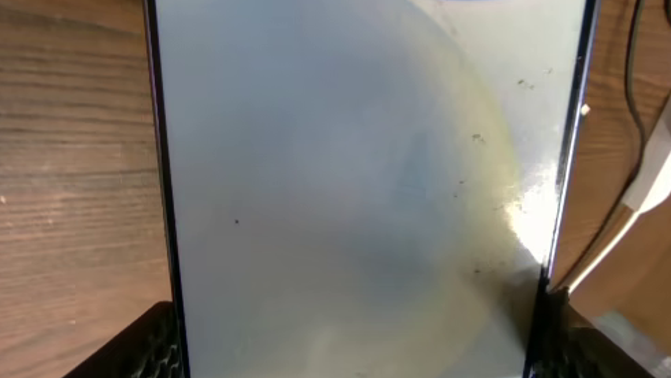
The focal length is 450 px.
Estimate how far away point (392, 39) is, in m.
0.072
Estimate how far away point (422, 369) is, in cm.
9.4
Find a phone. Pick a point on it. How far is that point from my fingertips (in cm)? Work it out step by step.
Where the fingertips would meet: at (335, 327), depth ~ 9.5 cm
Phone: at (370, 47), depth ~ 7.2 cm
Ahead = object depth - fingertip depth = 7.2 - 9.5 = -2.3 cm
Right of the fingertips ~ 0.6 cm
Down from the fingertips ~ -5.4 cm
Total distance = sqrt(ahead**2 + right**2 + down**2) = sqrt((-2.3)**2 + 0.6**2 + (-5.4)**2) = 5.9 cm
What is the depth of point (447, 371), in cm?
9.5
